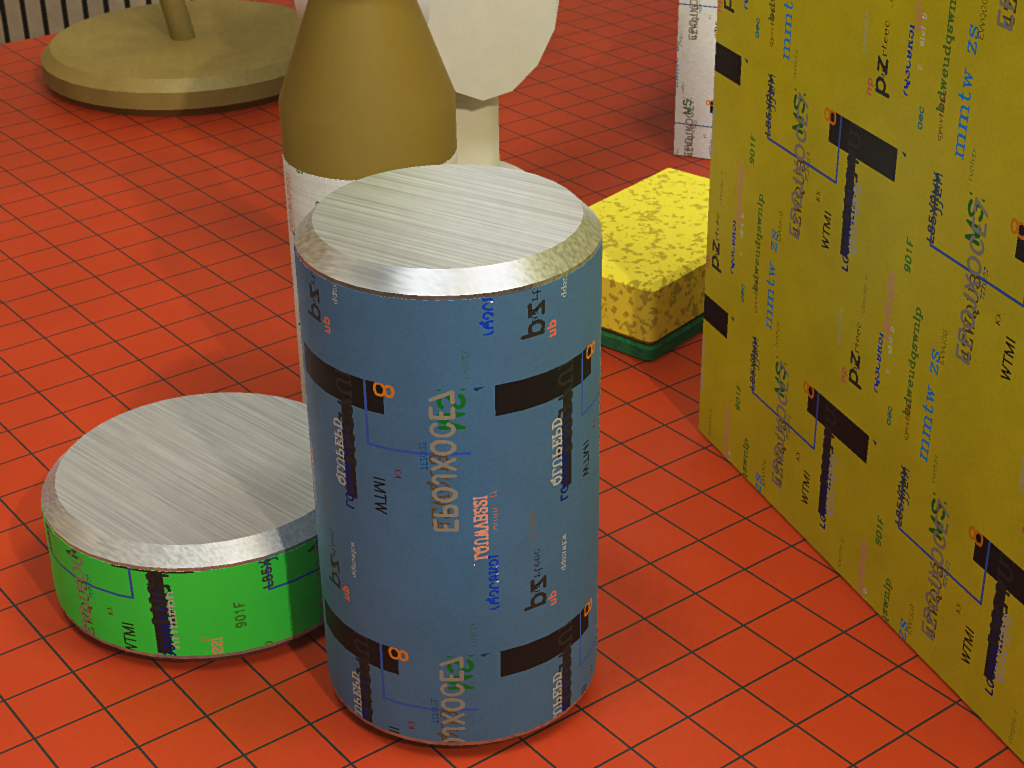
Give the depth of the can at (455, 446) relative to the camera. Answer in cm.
Maybe 35.1 centimeters.
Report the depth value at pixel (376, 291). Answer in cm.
33.7 centimeters from the camera.
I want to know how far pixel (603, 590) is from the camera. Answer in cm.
Somewhere near 44.9 centimeters.
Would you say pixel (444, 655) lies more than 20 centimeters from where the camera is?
yes
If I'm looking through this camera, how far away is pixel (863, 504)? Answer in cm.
Maybe 43.4 centimeters.
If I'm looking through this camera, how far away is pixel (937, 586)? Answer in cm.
Pixel (937, 586) sits about 40.7 centimeters away.
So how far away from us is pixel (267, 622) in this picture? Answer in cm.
Estimated at 41.9 centimeters.
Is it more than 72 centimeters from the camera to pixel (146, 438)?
no
